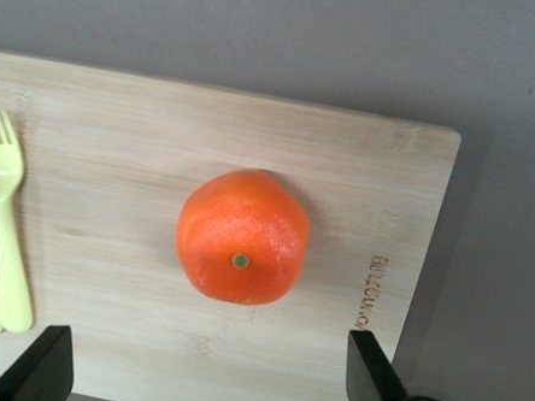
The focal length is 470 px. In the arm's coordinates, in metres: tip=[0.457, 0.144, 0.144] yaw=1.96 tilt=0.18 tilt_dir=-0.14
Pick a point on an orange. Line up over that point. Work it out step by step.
Orange: pixel (242, 228)
Where the gripper would land: (234, 258)
Error right in the picture ≈ 0.005 m
Error up in the picture ≈ 0.016 m
Picture right, in the arm's axes = (cos(yaw), sin(yaw)) = (cos(1.96), sin(1.96)) = (-0.379, 0.925)
Picture up, in the arm's axes = (-sin(yaw), cos(yaw)) = (-0.925, -0.379)
Move = error right * picture right + error up * picture up = 0.005 * (-0.379, 0.925) + 0.016 * (-0.925, -0.379) = (-0.017, -0.001) m
New position = tip + move = (0.457, 0.144) + (-0.017, -0.001) = (0.440, 0.143) m
Length of the move = sqrt((-0.017)^2 + (-0.001)^2) = 0.017 m
Lined up already (within 0.02 m)? 0.017 < 0.02, so yes
